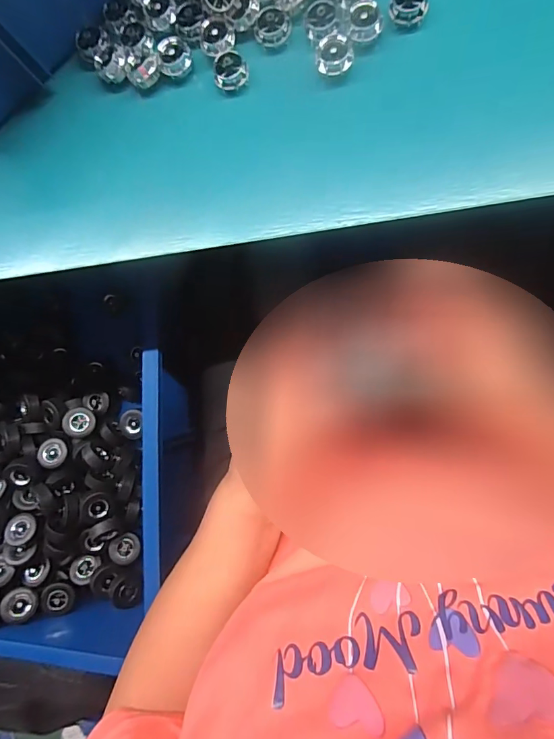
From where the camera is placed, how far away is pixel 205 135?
314 mm

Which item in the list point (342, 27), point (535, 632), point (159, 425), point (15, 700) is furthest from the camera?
point (15, 700)

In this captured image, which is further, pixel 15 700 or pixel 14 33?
pixel 15 700

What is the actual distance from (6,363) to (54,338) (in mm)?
68

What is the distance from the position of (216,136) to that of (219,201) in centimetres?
5.2

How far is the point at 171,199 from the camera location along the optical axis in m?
0.313

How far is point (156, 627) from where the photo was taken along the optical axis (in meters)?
0.308

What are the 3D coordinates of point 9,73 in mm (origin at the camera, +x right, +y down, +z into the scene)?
(-193, -214, 305)

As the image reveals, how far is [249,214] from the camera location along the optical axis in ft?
0.982

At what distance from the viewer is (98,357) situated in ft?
1.814

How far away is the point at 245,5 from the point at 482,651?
1.324 ft

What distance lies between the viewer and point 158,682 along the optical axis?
0.287 meters

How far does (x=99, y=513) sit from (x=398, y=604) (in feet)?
1.302

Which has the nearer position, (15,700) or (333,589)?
(333,589)

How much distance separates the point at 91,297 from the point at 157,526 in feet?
0.985

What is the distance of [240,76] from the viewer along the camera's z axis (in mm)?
293

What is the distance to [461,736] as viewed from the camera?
0.152m

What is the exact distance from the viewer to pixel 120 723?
0.274 meters

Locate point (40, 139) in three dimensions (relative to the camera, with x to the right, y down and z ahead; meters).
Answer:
(-0.185, -0.180, 0.333)

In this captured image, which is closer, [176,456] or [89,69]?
[89,69]

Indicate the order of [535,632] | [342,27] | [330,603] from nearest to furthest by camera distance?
[535,632]
[330,603]
[342,27]

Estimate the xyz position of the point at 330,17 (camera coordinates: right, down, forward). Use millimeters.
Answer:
(36, -239, 284)

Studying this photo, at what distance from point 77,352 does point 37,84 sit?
1.041 ft
